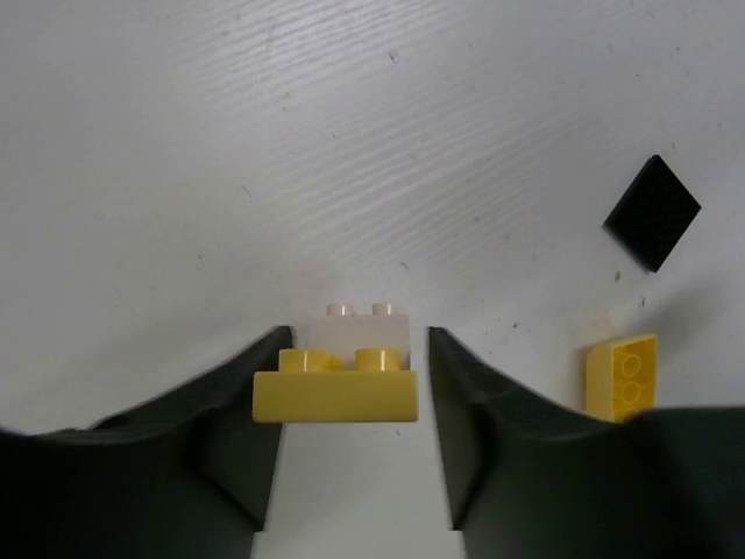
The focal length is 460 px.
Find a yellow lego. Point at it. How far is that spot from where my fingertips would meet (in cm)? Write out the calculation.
Where the fingertips would meet: at (357, 335), depth ~ 14.9 cm
Yellow lego: at (619, 367), depth ~ 24.5 cm
Forward = object depth - fingertip depth = 24.5 - 14.9 = 9.6 cm
Right of the fingertips ~ 13.8 cm
Down from the fingertips ~ 2.8 cm
Straight-line distance = sqrt(forward**2 + right**2 + down**2) = sqrt(9.6**2 + 13.8**2 + 2.8**2) = 17.0 cm
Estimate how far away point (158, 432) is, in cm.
6.6
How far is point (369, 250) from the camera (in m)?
0.214
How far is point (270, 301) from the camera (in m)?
0.204
